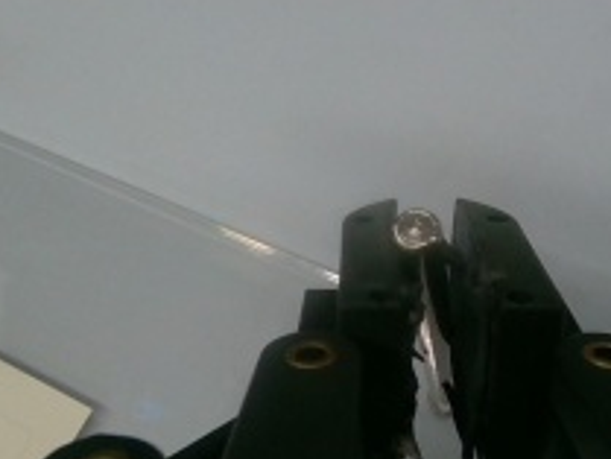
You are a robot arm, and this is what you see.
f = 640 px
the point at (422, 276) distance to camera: 9 cm.
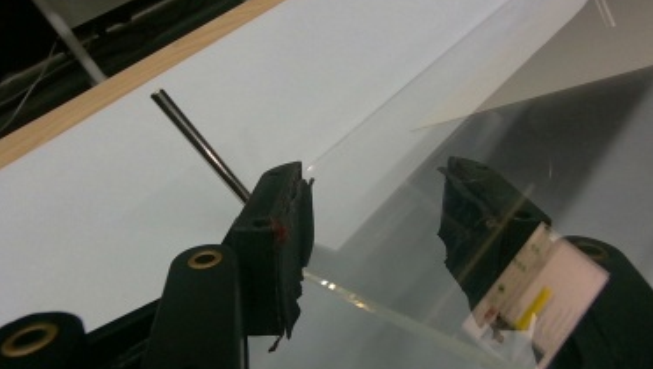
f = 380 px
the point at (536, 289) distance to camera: 7 cm.
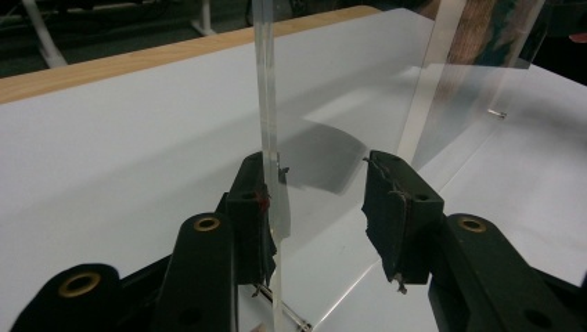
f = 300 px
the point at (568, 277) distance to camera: 21 cm.
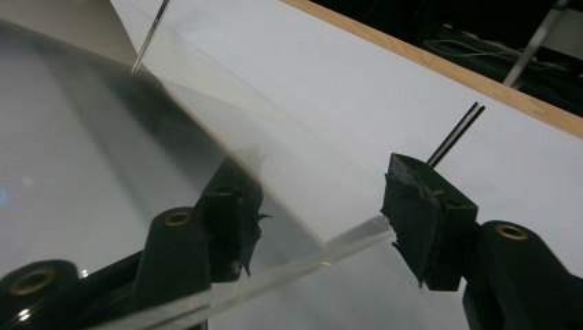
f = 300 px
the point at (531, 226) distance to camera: 18 cm.
